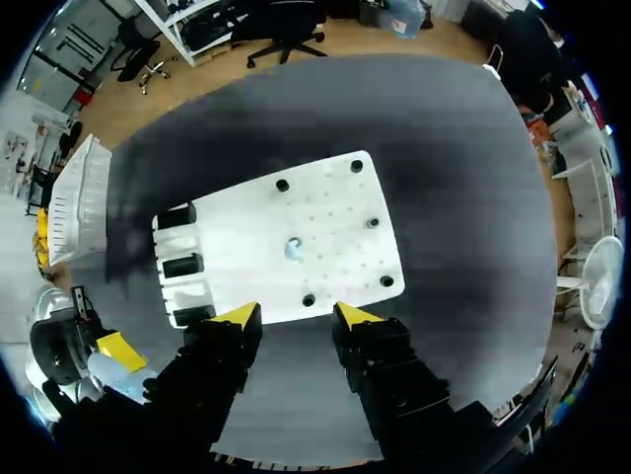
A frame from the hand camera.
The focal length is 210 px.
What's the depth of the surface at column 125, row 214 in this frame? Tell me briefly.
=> Estimated at 0.265 m.
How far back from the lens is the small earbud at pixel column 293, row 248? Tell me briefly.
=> Looks like 0.201 m.
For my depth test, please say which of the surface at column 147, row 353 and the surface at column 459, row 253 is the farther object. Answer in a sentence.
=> The farther one is the surface at column 147, row 353.
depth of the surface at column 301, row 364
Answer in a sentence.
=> The depth is 0.205 m.
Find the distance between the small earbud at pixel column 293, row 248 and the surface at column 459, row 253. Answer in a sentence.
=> I get 0.192 m.
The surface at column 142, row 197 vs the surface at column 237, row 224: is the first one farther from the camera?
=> Yes
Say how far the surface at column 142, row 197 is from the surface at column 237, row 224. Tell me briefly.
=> Around 0.195 m, point to point.
